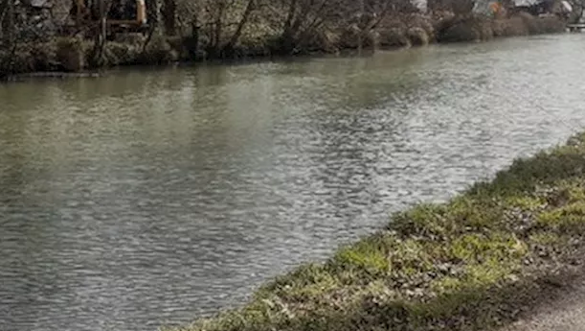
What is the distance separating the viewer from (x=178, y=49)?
40.8 m

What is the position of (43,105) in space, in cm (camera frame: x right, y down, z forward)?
(-597, -144, 2545)

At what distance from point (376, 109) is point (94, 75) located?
14154mm

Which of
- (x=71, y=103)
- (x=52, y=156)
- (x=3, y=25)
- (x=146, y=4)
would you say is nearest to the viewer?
(x=52, y=156)

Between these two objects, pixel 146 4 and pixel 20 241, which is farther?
pixel 146 4

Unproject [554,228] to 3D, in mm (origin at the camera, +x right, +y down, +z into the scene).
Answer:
(2496, 601, 9925)

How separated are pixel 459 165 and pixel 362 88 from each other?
45.1 feet

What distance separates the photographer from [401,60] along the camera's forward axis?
1650 inches

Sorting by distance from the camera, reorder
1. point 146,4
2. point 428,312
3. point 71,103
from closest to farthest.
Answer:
point 428,312
point 71,103
point 146,4

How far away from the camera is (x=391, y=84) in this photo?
30.1 metres

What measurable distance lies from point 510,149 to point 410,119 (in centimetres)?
436

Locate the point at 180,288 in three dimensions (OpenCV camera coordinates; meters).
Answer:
(-0.96, 1.05, 9.00)

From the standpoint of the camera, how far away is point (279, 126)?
66.4 feet

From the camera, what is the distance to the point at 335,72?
35480 millimetres

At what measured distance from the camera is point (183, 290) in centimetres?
895

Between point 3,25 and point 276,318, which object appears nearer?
point 276,318

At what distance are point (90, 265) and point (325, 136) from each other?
9.17 meters

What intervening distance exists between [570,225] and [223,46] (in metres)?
33.8

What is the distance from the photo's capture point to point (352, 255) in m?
9.03

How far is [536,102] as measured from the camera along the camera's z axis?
80.6ft

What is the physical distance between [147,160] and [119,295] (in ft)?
24.6

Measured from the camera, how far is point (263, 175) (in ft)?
48.1

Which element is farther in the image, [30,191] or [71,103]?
[71,103]
